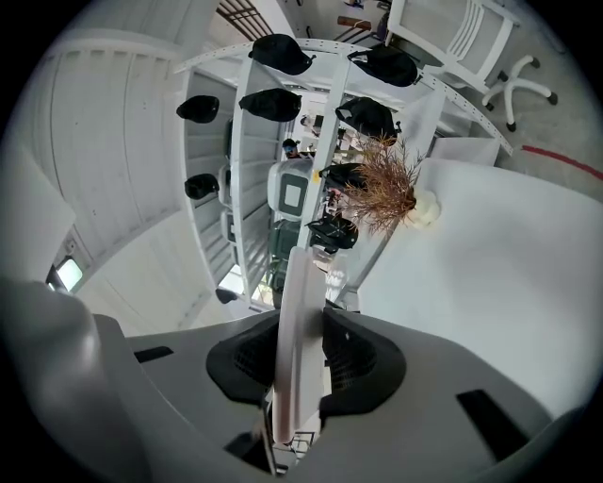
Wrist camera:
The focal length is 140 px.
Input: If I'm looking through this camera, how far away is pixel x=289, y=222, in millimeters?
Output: 1001 millimeters
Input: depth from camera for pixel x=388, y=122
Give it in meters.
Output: 0.378 meters
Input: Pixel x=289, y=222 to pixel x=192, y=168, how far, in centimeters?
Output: 77.6 centimeters
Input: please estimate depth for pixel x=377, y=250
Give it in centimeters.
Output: 73.8 centimeters
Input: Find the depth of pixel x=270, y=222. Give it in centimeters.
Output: 147.3 centimeters
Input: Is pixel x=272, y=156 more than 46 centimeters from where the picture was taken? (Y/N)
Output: Y
